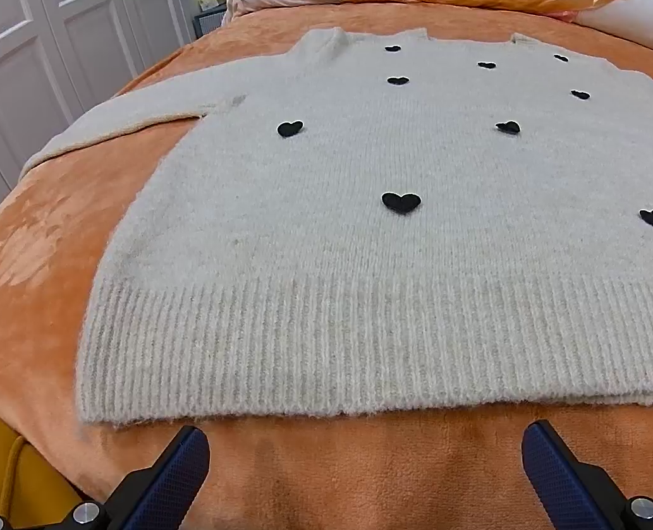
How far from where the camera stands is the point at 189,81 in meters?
0.451

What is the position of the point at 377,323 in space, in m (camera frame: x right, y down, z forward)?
(0.020, 0.023, 0.152)

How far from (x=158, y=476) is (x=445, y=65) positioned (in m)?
0.435

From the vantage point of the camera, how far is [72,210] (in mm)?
288

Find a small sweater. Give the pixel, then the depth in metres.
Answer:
(430, 249), 0.176 metres

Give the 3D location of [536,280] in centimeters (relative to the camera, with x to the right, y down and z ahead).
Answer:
(9.2, 0.5, 15.5)

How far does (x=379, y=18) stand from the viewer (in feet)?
2.185

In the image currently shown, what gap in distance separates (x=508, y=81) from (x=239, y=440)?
0.386m

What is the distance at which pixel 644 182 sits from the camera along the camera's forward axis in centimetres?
19.8

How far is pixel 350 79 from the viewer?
361 millimetres

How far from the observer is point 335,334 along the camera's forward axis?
6.00 inches

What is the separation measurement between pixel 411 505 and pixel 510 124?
26.3 cm

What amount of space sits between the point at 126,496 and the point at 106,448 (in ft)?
0.321

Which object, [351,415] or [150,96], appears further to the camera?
[150,96]

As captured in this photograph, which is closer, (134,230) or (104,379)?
(104,379)

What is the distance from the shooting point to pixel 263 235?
19.8 centimetres

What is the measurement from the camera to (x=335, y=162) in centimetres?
24.2

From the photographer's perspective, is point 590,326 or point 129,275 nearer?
point 590,326

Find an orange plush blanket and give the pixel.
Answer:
[25, 300]
